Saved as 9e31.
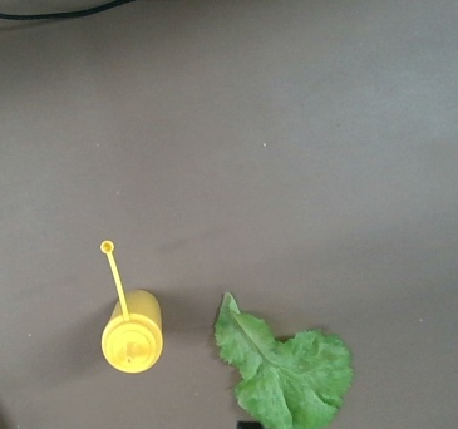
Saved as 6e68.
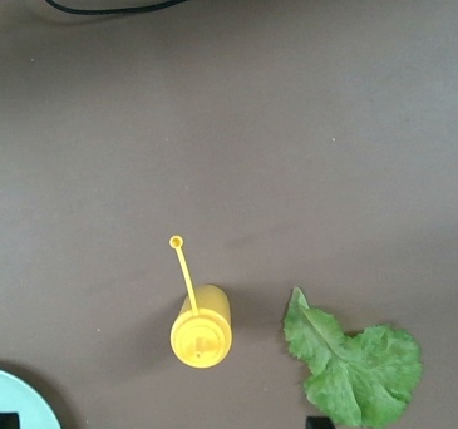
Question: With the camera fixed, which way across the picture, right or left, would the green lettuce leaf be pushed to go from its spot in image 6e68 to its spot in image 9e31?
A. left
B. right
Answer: A.

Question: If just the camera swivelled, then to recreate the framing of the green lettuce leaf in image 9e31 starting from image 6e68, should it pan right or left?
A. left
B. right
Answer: B.

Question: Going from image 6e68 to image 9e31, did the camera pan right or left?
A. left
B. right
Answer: B.

